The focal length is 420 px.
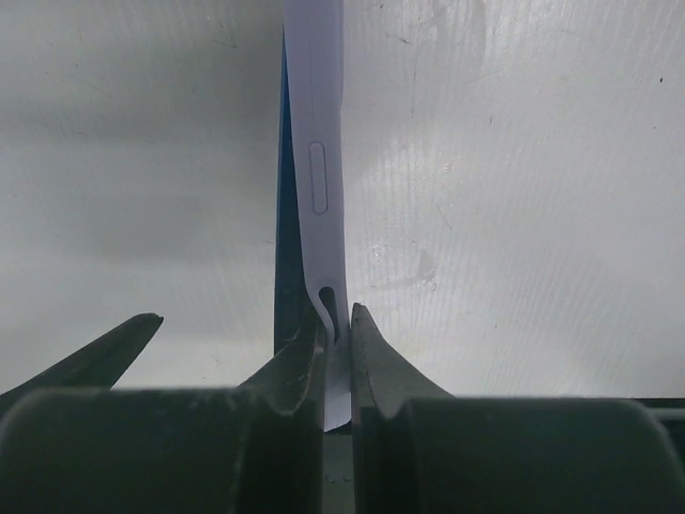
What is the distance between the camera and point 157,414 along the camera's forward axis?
3.2 centimetres

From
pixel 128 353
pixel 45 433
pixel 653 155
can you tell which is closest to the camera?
pixel 45 433

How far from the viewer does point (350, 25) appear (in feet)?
0.507

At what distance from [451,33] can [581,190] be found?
96 millimetres

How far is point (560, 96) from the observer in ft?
0.554

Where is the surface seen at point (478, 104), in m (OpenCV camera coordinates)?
(0.056, -0.065, 0.171)

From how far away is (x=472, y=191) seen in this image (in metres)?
0.194

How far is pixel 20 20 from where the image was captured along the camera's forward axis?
156mm

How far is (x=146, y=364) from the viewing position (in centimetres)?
27.3

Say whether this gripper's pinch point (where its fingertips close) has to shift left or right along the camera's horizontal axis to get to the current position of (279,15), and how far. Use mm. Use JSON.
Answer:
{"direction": "left", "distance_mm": 22}

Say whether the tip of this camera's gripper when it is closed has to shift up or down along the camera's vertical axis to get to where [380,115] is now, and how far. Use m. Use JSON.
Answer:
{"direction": "up", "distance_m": 0.079}

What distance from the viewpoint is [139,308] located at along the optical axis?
0.243 m

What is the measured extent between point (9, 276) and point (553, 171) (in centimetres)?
28.9

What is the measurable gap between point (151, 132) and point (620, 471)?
0.196 meters

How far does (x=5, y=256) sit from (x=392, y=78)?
22.0 cm

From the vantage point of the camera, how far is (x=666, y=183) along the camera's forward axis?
19.1 centimetres

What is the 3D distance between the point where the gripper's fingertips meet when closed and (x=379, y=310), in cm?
9.4

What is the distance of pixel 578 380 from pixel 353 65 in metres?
0.248

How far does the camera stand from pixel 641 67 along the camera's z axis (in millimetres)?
162

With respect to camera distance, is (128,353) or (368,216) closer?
(128,353)

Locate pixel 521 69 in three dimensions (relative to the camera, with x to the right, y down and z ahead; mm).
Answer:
(70, -76, 163)

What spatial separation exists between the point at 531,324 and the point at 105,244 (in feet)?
0.793

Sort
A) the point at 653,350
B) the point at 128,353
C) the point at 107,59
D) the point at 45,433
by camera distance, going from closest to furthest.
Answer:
the point at 45,433, the point at 128,353, the point at 107,59, the point at 653,350

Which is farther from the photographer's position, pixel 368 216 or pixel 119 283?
pixel 119 283

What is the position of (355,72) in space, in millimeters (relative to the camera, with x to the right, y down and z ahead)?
(5, -75, 164)

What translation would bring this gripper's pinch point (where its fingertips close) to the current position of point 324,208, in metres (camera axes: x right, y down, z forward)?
(-0.004, -0.032, -0.040)

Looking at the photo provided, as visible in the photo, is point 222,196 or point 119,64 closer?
point 119,64
